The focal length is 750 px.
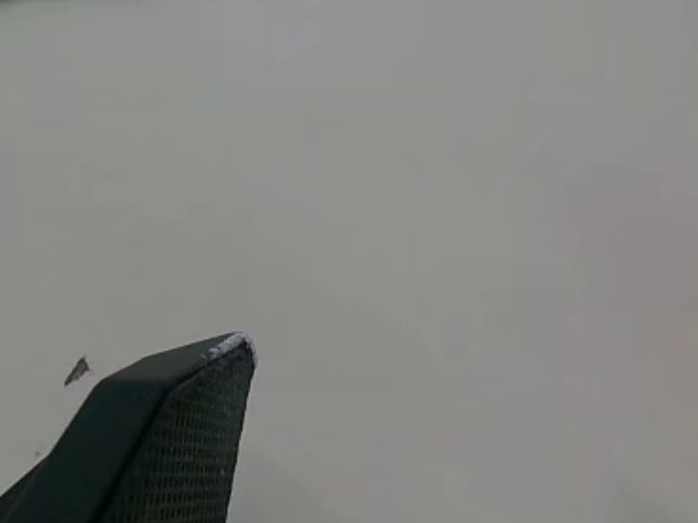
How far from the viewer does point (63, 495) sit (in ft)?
0.208

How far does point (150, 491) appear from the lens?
0.069 m

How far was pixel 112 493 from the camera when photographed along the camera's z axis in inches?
2.49

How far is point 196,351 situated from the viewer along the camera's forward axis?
0.091 meters

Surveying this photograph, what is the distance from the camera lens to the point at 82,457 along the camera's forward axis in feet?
0.220

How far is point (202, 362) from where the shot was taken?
0.283 feet

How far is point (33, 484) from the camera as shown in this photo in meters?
0.065

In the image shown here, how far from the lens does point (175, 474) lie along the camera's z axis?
0.076 metres
